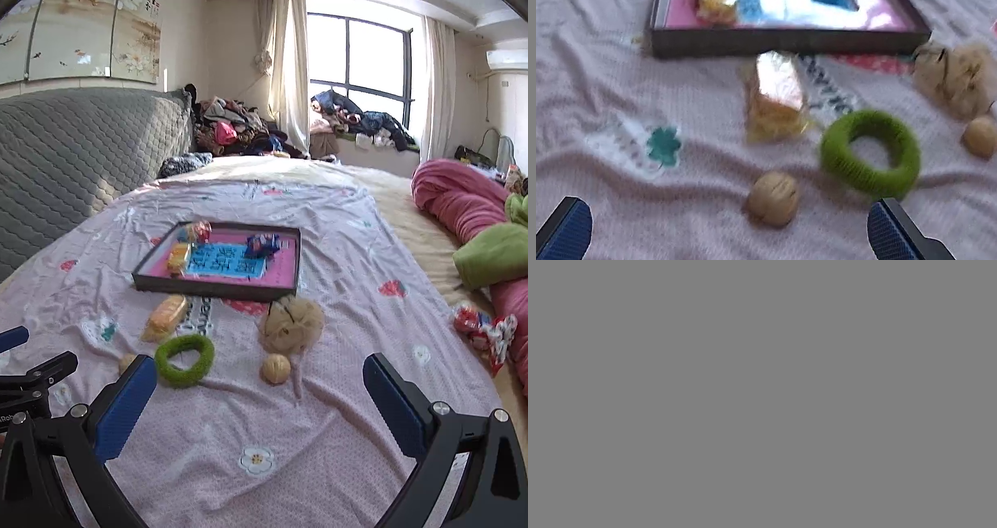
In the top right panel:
Q1. Would you mind estimating how wide the walnut at pixel (772, 198) is in cm?
A1. Approximately 3.2 cm.

Q2. Camera distance of the tray at pixel (790, 44) in cm?
A2. Approximately 35.7 cm.

Q3. Please compute the straight-line distance between the walnut at pixel (772, 198) and the wrapped yellow snack at pixel (775, 99). In cm, please.
A3. Approximately 8.2 cm.

Q4. What's the range from the camera to the walnut at pixel (772, 198) in cm?
A4. Approximately 21.6 cm.

